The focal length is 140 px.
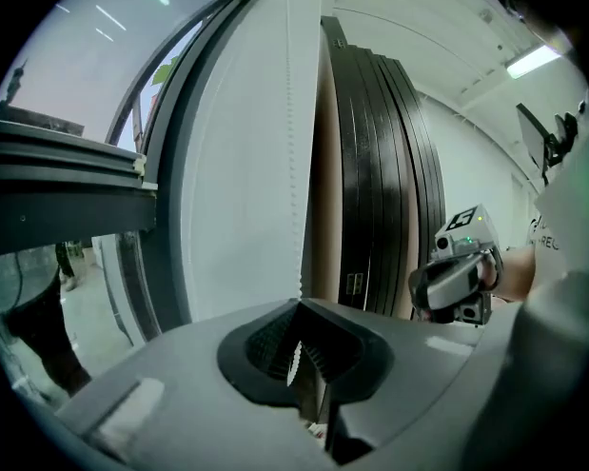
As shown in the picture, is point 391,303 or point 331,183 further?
point 391,303

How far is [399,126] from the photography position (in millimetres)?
316

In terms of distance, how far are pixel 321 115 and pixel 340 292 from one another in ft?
1.25

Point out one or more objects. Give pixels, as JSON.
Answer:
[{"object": "bead cord", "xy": [291, 162]}]

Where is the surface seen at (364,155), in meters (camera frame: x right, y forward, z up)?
(0.140, 0.245, 0.159)

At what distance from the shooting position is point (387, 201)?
1.154ft

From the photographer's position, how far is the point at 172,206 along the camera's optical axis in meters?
0.21

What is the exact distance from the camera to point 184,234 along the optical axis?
24.1cm

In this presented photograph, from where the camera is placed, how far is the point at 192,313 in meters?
0.27

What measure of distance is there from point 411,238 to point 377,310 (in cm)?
25.2

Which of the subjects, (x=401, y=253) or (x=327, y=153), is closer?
(x=327, y=153)

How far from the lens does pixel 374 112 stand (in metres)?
0.31

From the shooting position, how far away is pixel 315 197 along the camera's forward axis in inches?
10.72

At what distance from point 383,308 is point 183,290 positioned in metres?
0.56

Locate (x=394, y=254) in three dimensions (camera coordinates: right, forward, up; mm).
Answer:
(294, 372, -58)

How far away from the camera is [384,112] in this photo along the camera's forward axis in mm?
311

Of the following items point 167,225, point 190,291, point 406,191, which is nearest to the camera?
point 167,225

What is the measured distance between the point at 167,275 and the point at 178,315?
9.9 centimetres
